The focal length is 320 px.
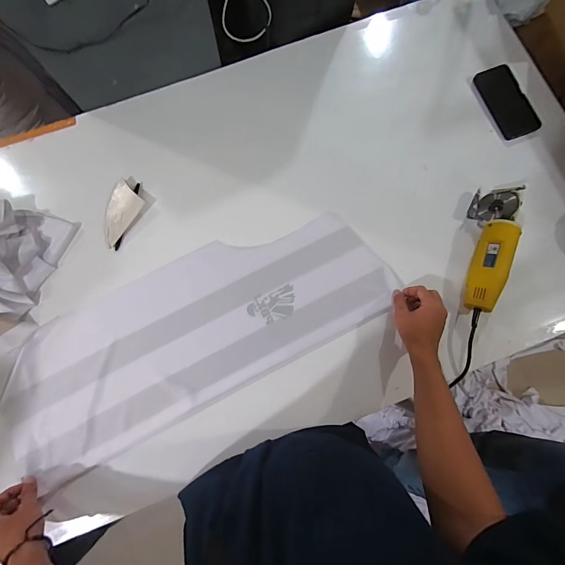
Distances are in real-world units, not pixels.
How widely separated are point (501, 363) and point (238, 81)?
1.408 meters

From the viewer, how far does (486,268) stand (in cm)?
56.4

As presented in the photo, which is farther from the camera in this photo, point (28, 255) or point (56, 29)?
point (28, 255)

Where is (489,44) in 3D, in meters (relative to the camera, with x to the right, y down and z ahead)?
(0.462, -0.531, 0.703)

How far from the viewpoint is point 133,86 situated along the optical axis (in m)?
0.662

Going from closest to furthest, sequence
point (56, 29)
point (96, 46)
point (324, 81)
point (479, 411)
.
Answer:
point (56, 29)
point (96, 46)
point (324, 81)
point (479, 411)

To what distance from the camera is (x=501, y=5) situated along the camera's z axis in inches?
28.71

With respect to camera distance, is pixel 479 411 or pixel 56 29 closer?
pixel 56 29

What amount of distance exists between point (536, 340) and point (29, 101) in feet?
5.431

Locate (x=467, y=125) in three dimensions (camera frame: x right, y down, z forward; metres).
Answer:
(0.384, -0.327, 0.657)

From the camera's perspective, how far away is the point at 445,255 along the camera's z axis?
0.618m

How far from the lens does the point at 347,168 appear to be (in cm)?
65.8

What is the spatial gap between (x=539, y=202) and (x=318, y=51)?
22.25 inches

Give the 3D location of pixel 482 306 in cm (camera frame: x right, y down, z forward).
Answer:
(35.7, 4.4, 56.5)

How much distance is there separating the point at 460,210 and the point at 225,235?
474 millimetres

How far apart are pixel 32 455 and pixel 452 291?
81.3 centimetres

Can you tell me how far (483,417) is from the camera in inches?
49.31

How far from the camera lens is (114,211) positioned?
0.626m

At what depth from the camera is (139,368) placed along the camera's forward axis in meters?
0.587

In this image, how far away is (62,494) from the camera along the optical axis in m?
0.539

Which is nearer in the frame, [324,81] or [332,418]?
[332,418]

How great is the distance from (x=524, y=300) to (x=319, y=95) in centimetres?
58.3

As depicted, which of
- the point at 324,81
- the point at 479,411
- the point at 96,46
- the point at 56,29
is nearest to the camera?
the point at 56,29
